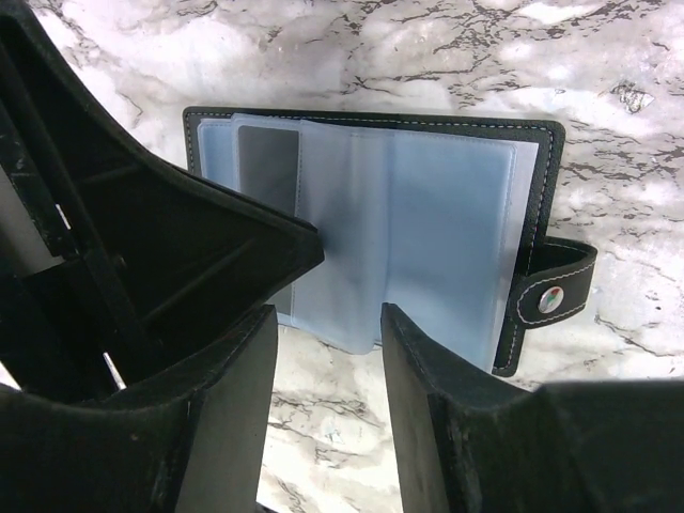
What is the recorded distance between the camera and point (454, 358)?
0.09 metres

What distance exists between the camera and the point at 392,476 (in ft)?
0.76

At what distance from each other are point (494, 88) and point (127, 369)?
147 mm

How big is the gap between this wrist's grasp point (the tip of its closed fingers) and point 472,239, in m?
0.06

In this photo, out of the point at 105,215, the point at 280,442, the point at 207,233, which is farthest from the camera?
the point at 280,442

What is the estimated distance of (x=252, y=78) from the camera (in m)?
0.18

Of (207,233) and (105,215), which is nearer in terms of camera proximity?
(105,215)

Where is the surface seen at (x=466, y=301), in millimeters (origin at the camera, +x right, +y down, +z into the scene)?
(47, 17, 163)

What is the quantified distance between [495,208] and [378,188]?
0.141 feet

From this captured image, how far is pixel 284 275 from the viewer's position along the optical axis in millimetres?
160

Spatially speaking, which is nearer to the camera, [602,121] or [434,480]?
[434,480]

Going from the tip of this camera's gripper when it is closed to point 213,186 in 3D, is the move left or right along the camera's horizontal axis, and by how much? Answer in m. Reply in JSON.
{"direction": "left", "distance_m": 0.036}

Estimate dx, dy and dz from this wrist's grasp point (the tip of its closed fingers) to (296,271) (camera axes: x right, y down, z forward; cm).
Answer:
(-1.3, -1.4, 1.6)

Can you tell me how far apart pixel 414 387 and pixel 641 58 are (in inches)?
5.00

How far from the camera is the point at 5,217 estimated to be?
0.08 meters

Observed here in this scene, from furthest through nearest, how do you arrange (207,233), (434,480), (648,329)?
(648,329) → (207,233) → (434,480)

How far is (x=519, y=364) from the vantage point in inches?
7.04

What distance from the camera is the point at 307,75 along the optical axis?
17.0cm

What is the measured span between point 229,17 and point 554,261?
0.16 meters

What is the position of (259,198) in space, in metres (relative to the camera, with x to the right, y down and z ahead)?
(-0.037, -0.026, 0.183)

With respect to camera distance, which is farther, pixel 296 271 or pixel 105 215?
pixel 296 271

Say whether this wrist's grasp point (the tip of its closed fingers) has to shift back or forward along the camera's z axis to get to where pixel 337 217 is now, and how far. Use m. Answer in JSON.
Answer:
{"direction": "forward", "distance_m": 0.022}

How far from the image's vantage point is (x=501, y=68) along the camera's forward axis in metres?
0.14

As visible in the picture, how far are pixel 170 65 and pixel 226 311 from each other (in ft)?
0.41

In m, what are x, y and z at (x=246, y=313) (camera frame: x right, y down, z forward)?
(-0.035, 0.019, 0.147)

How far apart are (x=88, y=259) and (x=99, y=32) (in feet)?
0.53

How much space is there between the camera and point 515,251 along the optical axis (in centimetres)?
15.1
